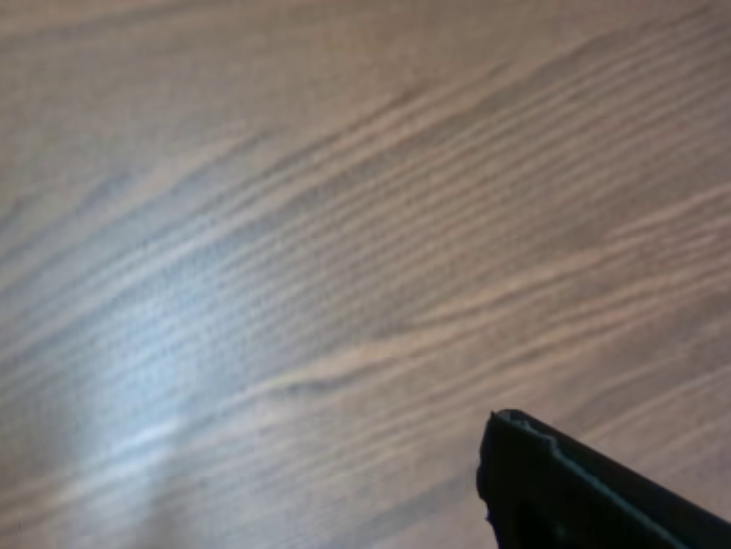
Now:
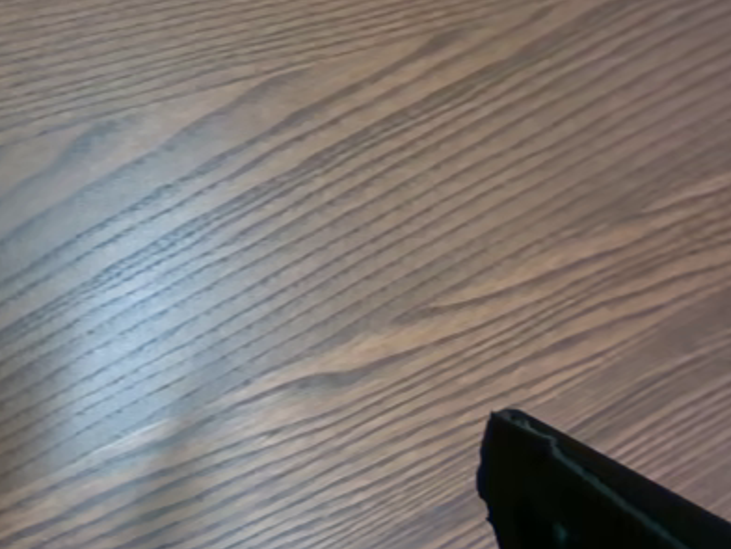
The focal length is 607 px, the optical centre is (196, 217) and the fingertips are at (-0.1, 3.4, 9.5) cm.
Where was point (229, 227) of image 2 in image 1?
[227, 257]
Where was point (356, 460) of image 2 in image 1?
[340, 456]
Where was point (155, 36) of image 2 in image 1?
[162, 101]
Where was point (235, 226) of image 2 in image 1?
[231, 256]
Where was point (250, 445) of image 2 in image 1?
[246, 442]
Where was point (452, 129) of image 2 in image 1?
[422, 170]
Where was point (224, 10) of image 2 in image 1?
[220, 77]
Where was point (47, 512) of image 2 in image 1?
[74, 495]
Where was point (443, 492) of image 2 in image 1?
[417, 484]
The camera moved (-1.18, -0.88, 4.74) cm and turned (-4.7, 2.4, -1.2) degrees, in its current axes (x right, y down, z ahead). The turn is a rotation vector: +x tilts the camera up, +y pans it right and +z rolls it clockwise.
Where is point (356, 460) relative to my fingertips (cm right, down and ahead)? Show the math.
In image 1: (340, 456)
Lens distortion: small
Without the rotation = (340, 456) rotated by (4.7, -2.4, 1.2) degrees = (305, 401)
Disparity in y = 401 - 460 = -59 px
Pixels from centre = 401 - 217 = 184 px
Depth = (focal length × move down - pixels from centre × move ahead) / disparity = (607 × (-0.88) - 184 × 4.74) / (-59) = (-534.16 - 872.16) / (-59) = -1406.32 / (-59) = 23.8 cm
Right of the camera = (x - centre x) × depth / focal length = (356 - 196) × 23.8 / 607 = 6.3 cm
Down from the camera = (y - centre y) × depth / focal length = (460 - 217) × 23.8 / 607 = 9.5 cm
Offset = (right, down, depth) - fingertips = (6.3, 9.5, 23.8) - (-0.1, 3.4, 9.5) = (6.4, 6.1, 14.3) cm
Between the fingers? no
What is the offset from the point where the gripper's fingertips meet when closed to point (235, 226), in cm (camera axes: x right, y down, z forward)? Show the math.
In image 1: (231, 256)
Lens distortion: small
Without the rotation = (231, 256) rotated by (4.7, -2.4, 1.2) degrees = (205, 207)
Disparity in x = 205 - 235 = -30 px
Pixels from centre = 205 - 196 = 9 px
Depth = (focal length × move right - pixels from centre × move ahead) / disparity = (607 × (-1.18) - 9 × 4.74) / (-30) = (-716.26 - 42.66) / (-30) = -758.92 / (-30) = 25.3 cm
Right of the camera = (x - centre x) × depth / focal length = (235 - 196) × 25.3 / 607 = 1.6 cm
Down from the camera = (y - centre y) × depth / focal length = (226 - 217) × 25.3 / 607 = 0.4 cm
Offset = (right, down, depth) - fingertips = (1.6, 0.4, 25.3) - (-0.1, 3.4, 9.5) = (1.7, -3.0, 15.8) cm
Between the fingers? no
